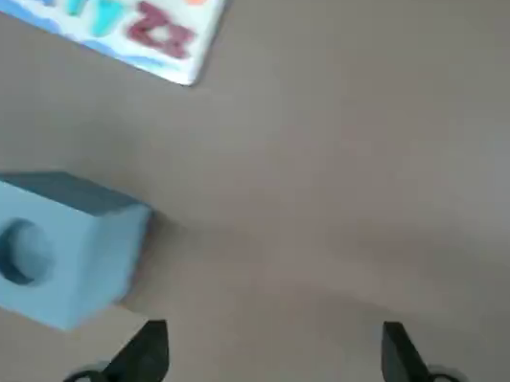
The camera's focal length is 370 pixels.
shift to point the gripper at the grey block near <55, 246>: left 16.5 cm and up 0.9 cm
the grey block near <55, 246> depth along approach from the jaw tips: 10.5 cm
